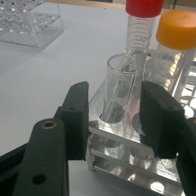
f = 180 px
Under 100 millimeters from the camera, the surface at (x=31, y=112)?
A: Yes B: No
B
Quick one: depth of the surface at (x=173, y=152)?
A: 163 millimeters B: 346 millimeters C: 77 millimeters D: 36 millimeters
C
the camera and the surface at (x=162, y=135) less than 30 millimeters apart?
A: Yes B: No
B
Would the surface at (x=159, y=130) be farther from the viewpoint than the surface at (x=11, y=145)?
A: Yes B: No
B
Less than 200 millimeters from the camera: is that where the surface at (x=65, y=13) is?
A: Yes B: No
B
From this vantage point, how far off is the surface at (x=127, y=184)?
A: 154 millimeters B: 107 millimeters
A
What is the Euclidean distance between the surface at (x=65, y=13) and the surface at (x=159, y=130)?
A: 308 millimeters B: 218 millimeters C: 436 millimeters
C
